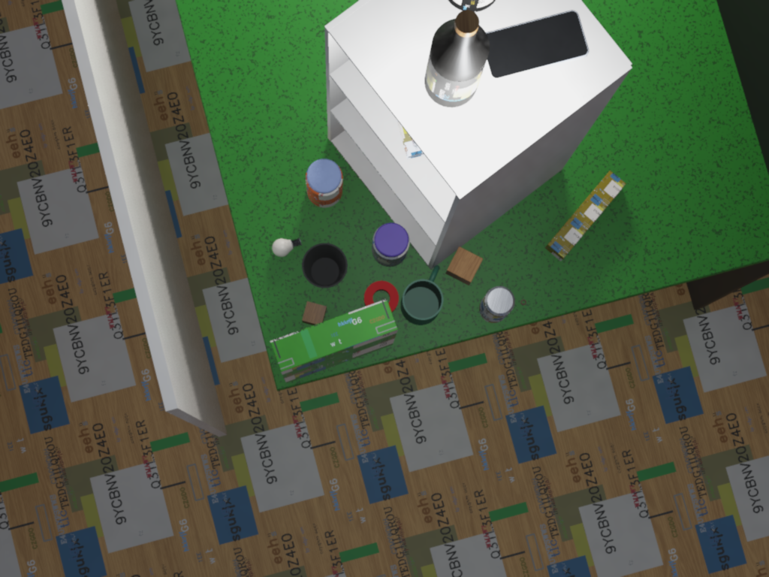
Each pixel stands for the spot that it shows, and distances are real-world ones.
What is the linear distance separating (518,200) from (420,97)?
0.74 m

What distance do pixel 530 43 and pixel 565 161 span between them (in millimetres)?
670

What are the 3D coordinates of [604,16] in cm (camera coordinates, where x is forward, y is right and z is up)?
(316.0, 41.4, 51.1)

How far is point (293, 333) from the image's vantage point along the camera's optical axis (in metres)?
2.78

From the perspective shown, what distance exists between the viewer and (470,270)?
3.04 m

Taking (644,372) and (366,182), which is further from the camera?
(644,372)

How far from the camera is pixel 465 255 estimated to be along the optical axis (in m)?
3.05

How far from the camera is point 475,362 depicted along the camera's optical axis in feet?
12.97

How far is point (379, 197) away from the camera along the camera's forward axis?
309.8cm

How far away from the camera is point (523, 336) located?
396.5 cm

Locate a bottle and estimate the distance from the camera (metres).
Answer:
(456, 60), 2.154 metres

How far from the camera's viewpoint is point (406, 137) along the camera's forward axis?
8.488 feet

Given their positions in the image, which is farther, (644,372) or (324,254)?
(644,372)

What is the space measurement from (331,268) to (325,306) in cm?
8.2

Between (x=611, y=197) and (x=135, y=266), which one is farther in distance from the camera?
(x=611, y=197)

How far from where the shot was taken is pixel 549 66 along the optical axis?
2.37 metres

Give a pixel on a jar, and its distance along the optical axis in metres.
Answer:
[324, 182], 2.956 metres

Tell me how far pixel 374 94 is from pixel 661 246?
29.85 inches

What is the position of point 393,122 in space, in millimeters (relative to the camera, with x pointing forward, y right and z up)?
(2611, 13, 257)
